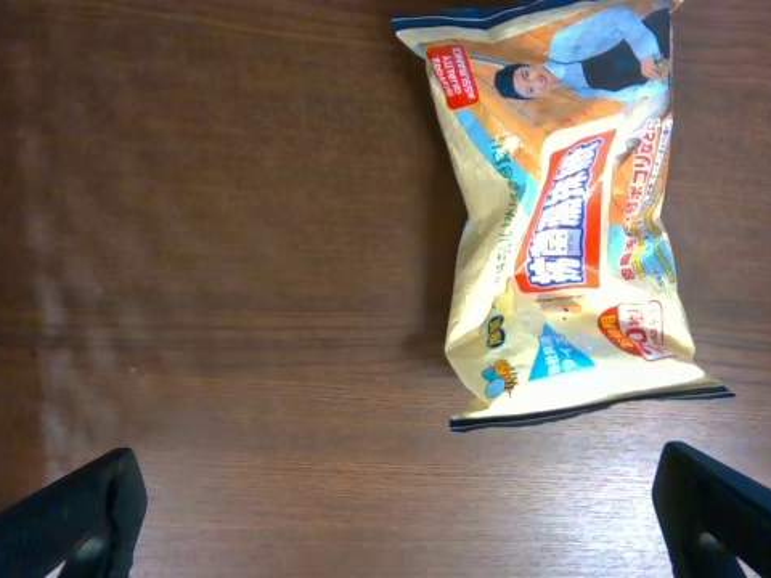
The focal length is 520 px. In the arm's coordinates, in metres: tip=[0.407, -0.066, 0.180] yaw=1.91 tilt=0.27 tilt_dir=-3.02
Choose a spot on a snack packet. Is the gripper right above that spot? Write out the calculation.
Snack packet: pixel (550, 71)
Spot straight below the gripper: (380, 284)
Gap right in the image ~ 0.072 m
Gap up in the image ~ 0.103 m
Image right, in the arm's axes = (cos(yaw), sin(yaw)) = (cos(1.91), sin(1.91)) = (-0.333, 0.943)
Image up, in the arm's axes = (-sin(yaw), cos(yaw)) = (-0.943, -0.333)
Move = gap right * image right + gap up * image up = 0.072 * (-0.333, 0.943) + 0.103 * (-0.943, -0.333) = (-0.121, 0.034) m
Goal = tip + move = (0.407, -0.066) + (-0.121, 0.034) = (0.286, -0.032) m
Distance to move = sqrt((-0.121)**2 + 0.034**2) = 0.126 m
Lined up (within 0.02 m)? 0.126 >= 0.02, so no
